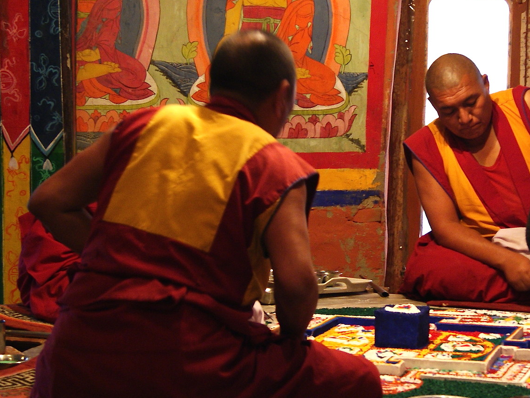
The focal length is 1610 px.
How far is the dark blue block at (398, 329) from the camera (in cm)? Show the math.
Endpoints: (374, 326), (429, 326)
Physical size ≈ 13.4 cm
Size in the image = 429 − 374 = 55 px
Distance from the camera = focal length × physical size / size in the image = 1610 × 13.4 / 55 = 392.3 cm
